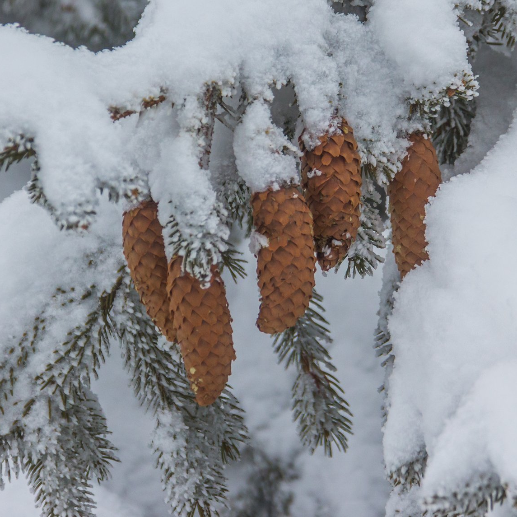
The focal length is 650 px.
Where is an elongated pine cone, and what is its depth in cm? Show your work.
Pixel: (333, 193)
Edges: (332, 267), (343, 118)
Apparent size = √((343 - 332)² + (267 - 118)²) = 149 px
Physical size ≈ 11.5 cm
Depth = focal length · physical size / apparent size = 650 · 11.5 / 149 = 50.2 cm
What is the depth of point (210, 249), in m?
0.453
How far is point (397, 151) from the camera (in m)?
0.546
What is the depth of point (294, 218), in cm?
47.8
